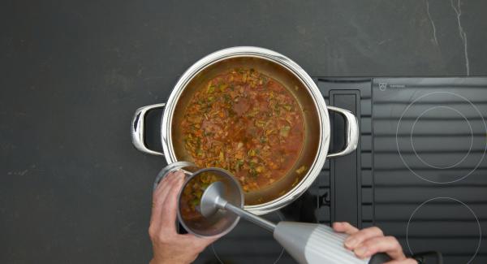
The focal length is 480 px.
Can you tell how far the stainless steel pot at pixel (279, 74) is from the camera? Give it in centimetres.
About 77.9cm.
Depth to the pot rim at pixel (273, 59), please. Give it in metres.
I'd say 0.732m.
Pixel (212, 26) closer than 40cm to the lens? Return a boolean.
False
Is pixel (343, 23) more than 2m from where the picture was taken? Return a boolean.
False
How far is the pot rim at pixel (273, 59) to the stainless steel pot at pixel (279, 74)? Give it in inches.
Best guess: 2.1in.
